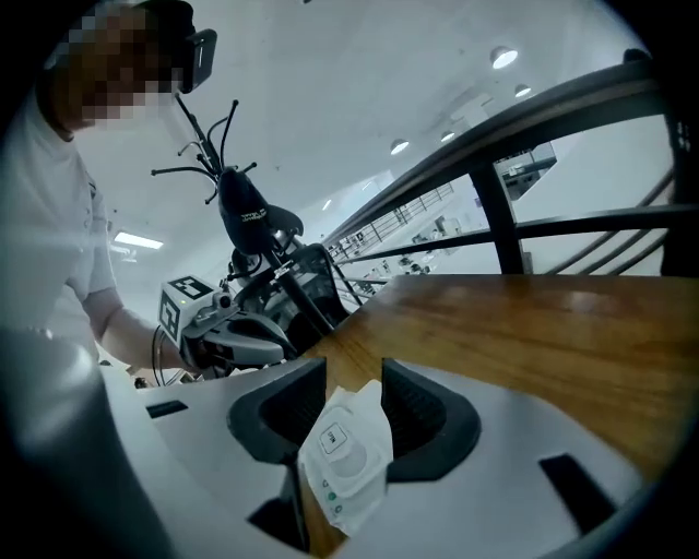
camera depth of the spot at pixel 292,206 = 398.3 cm.
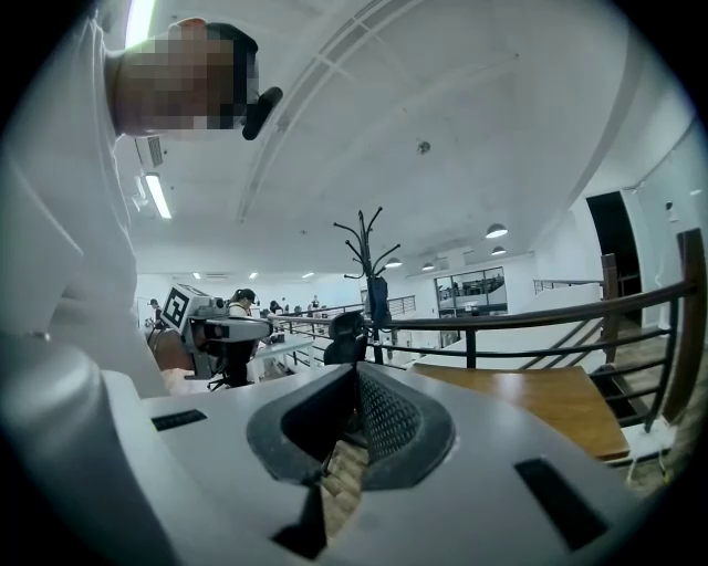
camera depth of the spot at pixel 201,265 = 304.0 cm.
